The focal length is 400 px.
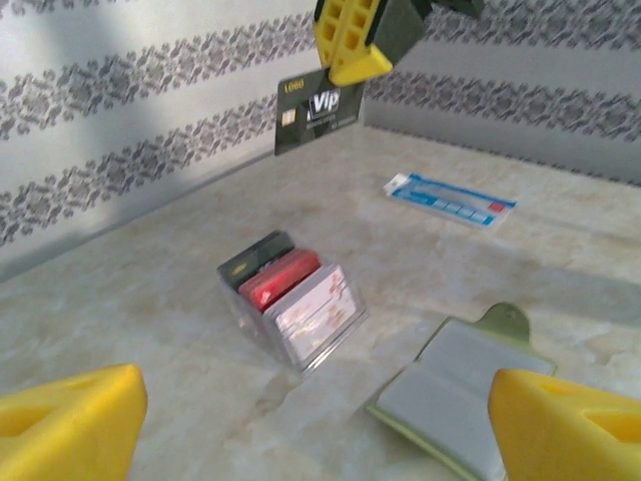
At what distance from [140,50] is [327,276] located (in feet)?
1.565

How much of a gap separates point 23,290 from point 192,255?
229mm

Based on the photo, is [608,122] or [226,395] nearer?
[226,395]

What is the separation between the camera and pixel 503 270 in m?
0.468

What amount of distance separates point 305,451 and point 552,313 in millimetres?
287

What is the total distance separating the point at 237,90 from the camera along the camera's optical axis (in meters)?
0.748

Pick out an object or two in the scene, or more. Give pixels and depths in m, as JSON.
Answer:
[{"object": "dark grey credit card", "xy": [318, 112], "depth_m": 0.270}]

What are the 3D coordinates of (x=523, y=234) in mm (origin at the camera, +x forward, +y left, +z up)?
(519, -278, 12)

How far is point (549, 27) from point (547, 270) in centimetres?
43.3

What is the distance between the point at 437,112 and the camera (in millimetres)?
842

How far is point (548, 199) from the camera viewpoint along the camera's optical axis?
1.905ft

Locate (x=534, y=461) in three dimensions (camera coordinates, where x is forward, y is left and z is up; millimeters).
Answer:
(77, -44, -43)

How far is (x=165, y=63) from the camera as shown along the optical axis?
635mm

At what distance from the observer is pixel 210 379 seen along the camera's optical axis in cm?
38.3

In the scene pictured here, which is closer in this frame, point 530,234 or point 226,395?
point 226,395

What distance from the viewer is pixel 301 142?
275 mm

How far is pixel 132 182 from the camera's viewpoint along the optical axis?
0.661 meters

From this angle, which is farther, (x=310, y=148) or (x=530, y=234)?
(x=310, y=148)
